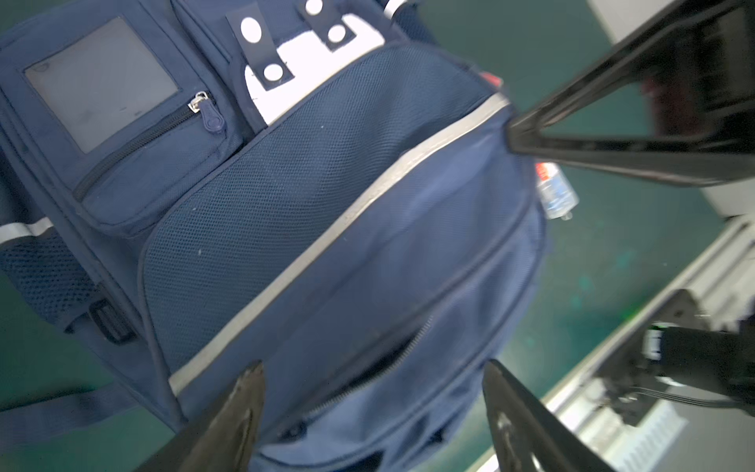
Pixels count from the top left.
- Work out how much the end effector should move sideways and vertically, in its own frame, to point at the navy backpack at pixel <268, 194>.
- left: 6.9 centimeters, then up: 3.0 centimeters
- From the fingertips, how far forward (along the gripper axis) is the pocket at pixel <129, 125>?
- roughly 14.6 centimeters
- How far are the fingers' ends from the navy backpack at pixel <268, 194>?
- roughly 12.6 centimeters
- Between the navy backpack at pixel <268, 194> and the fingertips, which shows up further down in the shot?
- the fingertips
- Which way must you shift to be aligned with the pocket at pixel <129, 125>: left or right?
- left
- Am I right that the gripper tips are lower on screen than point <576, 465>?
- no
